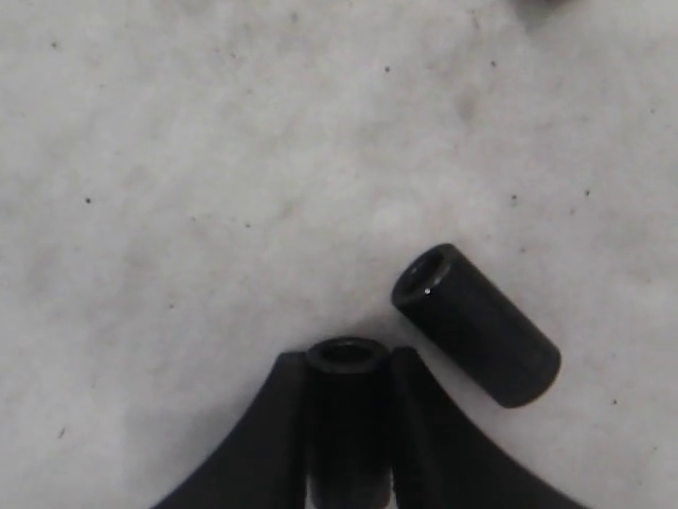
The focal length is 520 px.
Measured point to point, the point at (457, 186) and the black sleeve at pixel (346, 419) are 2.1 inches apart.
The vector from the point at (77, 476) to the point at (106, 270) has a length of 2.0 inches.
The point at (512, 432) and the point at (267, 189) sit about 3.3 inches from each other.
Comparing how far the point at (600, 311) and the black sleeve at pixel (346, 419) are from the camera, the farther is the point at (600, 311).
